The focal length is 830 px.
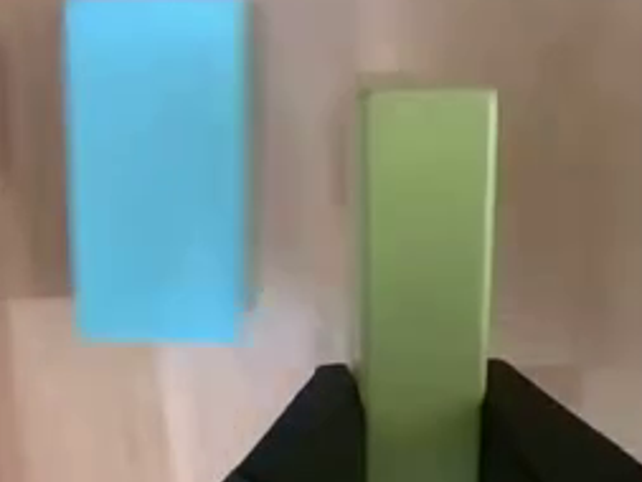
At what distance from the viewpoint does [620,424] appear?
16.3 centimetres

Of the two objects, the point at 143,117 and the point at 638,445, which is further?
the point at 638,445

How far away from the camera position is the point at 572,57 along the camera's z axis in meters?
0.148

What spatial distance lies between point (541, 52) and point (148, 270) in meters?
0.081

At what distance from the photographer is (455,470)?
0.092m

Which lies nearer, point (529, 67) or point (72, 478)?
point (529, 67)

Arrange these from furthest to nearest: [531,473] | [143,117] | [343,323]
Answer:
[343,323]
[143,117]
[531,473]

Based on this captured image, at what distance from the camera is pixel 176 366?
0.164 meters

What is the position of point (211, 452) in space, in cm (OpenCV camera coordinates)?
(-2.2, 4.4, 16.8)

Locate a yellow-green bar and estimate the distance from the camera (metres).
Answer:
(427, 308), 0.089 metres

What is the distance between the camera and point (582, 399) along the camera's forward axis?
0.531 ft

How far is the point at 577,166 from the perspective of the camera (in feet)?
0.500

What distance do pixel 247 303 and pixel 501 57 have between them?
0.065 metres

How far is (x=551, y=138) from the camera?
152mm

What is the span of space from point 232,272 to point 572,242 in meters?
0.064

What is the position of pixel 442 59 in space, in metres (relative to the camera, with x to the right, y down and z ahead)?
(0.022, -0.033, 0.150)

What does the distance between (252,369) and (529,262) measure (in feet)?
0.190

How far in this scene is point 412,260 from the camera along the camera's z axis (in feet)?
0.289
